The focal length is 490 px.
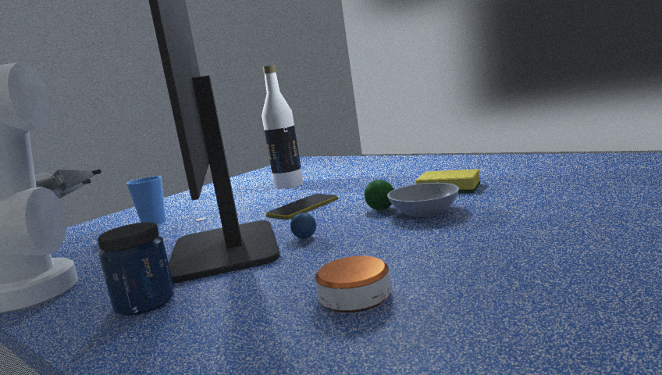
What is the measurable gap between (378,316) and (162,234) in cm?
59.1

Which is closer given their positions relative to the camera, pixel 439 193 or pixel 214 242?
pixel 214 242

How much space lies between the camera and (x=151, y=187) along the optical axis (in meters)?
1.03

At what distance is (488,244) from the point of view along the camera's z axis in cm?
66.2

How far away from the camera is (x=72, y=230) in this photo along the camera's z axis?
111.9 centimetres

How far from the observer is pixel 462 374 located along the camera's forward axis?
39.8 cm

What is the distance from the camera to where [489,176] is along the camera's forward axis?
3.384 ft

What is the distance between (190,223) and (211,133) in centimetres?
33.7

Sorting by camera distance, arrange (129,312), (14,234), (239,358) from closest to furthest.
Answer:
1. (239,358)
2. (129,312)
3. (14,234)

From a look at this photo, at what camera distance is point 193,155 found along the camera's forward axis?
1.755 ft

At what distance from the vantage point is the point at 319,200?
1014 millimetres

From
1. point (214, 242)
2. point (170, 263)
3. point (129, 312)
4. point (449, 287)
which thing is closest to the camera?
point (449, 287)

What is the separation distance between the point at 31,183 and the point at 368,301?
0.53 m

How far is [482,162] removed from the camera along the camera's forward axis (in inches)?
46.38

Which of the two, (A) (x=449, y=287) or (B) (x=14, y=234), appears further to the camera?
(B) (x=14, y=234)

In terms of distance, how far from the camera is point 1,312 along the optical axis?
2.216 feet

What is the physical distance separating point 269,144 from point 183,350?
75.7 cm

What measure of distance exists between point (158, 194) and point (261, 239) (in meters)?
0.36

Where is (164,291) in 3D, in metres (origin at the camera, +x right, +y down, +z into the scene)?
(-0.211, 0.132, 0.618)

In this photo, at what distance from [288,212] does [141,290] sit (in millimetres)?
398

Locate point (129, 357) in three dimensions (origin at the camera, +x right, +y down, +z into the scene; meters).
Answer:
(-0.208, 0.176, 0.506)

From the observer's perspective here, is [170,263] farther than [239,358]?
Yes

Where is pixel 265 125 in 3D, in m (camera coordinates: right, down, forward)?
(-0.160, -0.153, 1.201)
